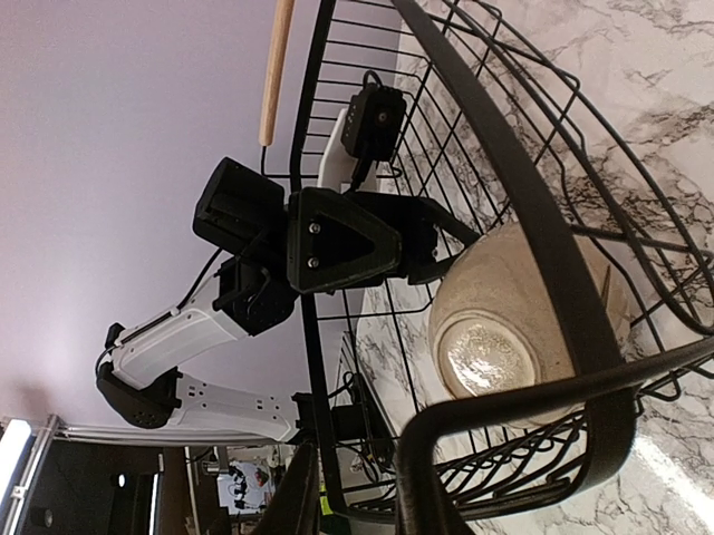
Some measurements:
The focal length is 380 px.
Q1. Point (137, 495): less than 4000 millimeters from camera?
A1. yes

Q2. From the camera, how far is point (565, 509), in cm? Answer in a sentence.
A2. Point (565, 509) lies at roughly 21.8 centimeters from the camera.

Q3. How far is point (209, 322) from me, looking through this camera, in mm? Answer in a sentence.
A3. The range from the camera to point (209, 322) is 362 millimeters.

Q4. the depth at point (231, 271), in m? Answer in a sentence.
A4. From the lens, point (231, 271) is about 0.355 meters away.

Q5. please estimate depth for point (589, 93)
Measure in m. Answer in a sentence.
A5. The range from the camera to point (589, 93) is 0.199 meters.

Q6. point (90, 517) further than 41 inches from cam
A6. yes

